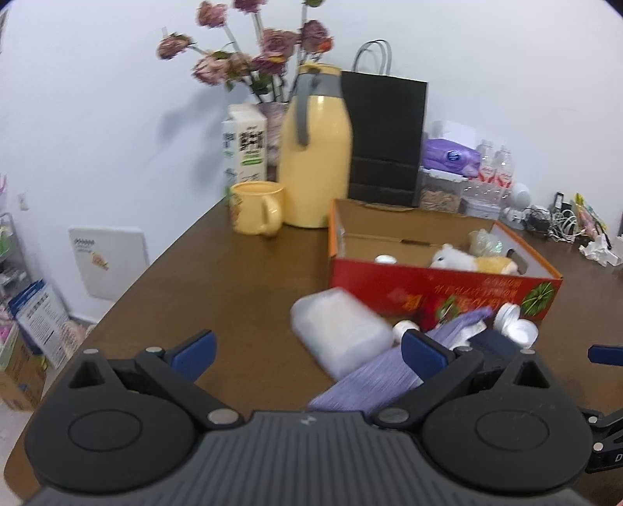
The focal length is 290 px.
closer to camera: the spot at (434, 388) or the spot at (113, 152)? spot at (434, 388)
Does the spot at (334, 379) appear deeper in the image than the spot at (194, 303)? Answer yes or no. no
I need to know which is nearer the camera, the spot at (435, 146) or the spot at (157, 262). spot at (157, 262)
